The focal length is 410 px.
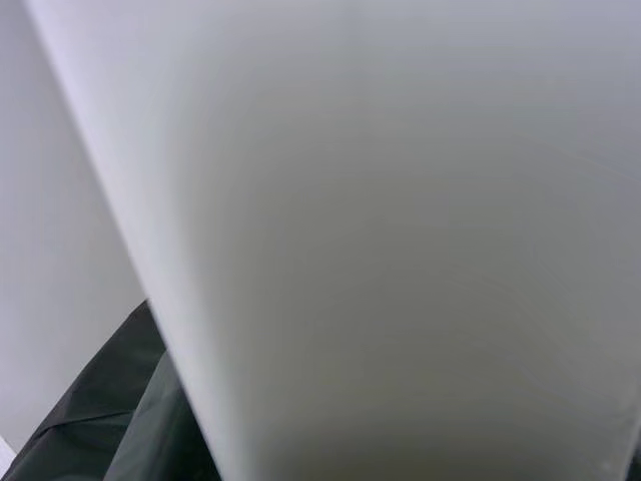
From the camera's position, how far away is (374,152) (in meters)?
0.06

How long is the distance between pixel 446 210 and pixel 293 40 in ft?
0.12

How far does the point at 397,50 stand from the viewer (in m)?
0.06

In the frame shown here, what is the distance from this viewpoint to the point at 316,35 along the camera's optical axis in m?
0.06

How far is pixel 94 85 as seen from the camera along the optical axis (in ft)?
0.25

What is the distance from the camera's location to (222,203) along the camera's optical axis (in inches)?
2.64

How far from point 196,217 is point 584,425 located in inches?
2.99

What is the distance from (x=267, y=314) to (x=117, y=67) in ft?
0.17

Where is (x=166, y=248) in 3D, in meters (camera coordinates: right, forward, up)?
(-0.029, 0.074, -0.001)

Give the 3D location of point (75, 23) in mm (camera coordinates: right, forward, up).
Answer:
(-45, 73, 39)

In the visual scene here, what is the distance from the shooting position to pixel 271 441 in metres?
0.07

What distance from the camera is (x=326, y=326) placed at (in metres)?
0.07

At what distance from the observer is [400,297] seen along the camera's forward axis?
6.8 centimetres

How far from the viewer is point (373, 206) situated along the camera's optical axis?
0.07 meters

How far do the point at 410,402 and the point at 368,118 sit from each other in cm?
4.9

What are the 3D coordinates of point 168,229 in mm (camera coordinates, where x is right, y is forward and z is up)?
(-28, 72, 2)
